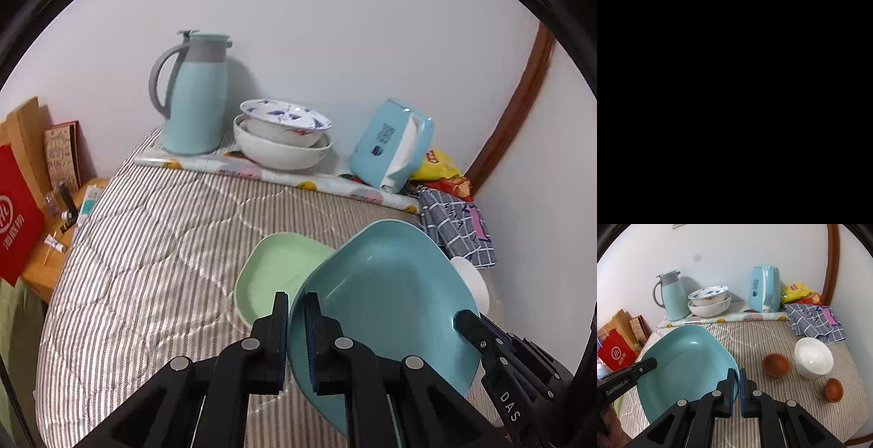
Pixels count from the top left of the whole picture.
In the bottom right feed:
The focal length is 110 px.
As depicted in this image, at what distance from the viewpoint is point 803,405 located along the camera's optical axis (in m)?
0.19

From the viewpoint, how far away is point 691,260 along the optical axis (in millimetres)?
427

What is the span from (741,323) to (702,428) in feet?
1.32

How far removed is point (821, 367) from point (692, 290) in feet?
2.12

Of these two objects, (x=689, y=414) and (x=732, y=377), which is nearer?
(x=689, y=414)

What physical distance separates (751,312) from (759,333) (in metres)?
0.14

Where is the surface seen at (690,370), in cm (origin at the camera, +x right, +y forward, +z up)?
(-6.4, 14.6, -4.8)

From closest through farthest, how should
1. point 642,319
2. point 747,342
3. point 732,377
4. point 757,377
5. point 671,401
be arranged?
point 732,377 → point 671,401 → point 757,377 → point 747,342 → point 642,319

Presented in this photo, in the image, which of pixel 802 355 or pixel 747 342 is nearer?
pixel 802 355

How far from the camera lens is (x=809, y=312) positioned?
36.6 centimetres

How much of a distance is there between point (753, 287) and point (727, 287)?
0.12m

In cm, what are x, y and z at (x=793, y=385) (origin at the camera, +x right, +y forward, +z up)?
(14.8, 23.1, -12.3)

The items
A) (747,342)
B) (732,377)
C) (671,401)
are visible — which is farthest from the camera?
(747,342)

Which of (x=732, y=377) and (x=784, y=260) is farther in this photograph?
(x=784, y=260)

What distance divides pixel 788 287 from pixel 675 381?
0.59 m

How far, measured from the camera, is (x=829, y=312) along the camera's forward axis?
358mm

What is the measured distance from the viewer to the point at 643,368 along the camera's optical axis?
0.12 m

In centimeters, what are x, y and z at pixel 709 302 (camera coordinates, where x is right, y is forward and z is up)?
(-9.6, 40.5, 12.8)

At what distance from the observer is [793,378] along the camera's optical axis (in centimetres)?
24.5

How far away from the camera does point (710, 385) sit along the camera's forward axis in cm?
12.9

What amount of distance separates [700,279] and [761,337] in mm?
423

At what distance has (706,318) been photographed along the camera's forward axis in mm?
442

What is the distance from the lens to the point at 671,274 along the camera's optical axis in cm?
37.4
